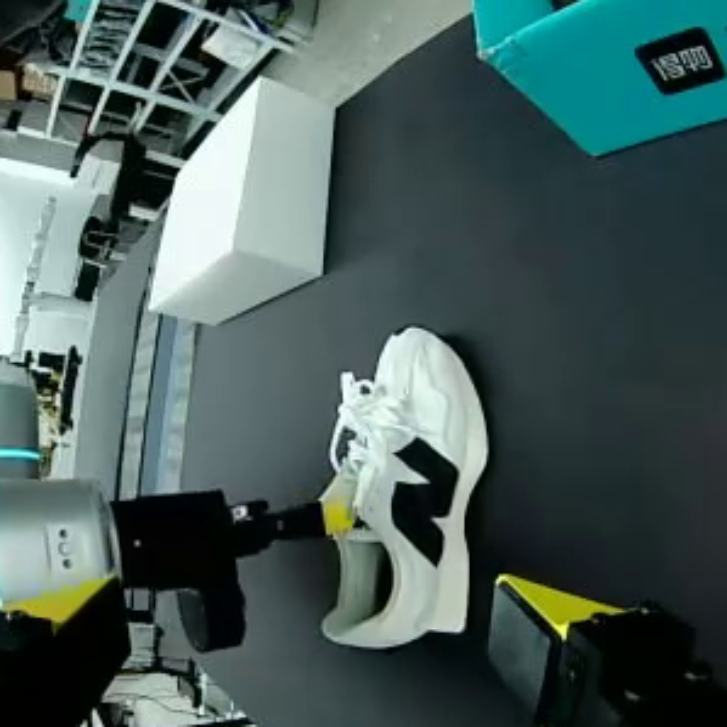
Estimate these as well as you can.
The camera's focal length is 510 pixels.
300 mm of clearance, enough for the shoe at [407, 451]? yes
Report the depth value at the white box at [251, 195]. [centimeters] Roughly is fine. Estimated at 64 cm.
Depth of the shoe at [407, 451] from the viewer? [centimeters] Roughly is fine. 41 cm, roughly.
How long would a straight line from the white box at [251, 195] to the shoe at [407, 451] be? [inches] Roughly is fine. Roughly 16 in.
